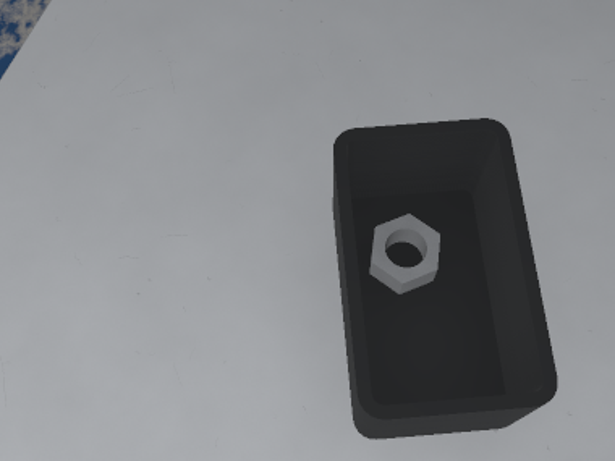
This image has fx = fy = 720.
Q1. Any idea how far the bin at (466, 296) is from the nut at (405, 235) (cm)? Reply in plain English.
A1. Roughly 4.3 centimeters in a straight line.

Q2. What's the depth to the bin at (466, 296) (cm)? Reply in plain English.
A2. It's 35.4 centimeters away.

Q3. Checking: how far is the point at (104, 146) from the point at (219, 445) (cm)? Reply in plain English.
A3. Around 17.5 centimeters, point to point.

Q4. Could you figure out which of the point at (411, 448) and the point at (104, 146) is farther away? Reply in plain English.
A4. The point at (104, 146) is farther.

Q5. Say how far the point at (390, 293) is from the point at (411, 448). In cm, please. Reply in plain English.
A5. It's about 7.6 centimeters.

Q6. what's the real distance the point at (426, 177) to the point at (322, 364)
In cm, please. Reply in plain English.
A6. Somewhere around 10.7 centimeters.

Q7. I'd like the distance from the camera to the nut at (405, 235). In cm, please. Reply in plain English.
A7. It's about 35.9 centimeters away.

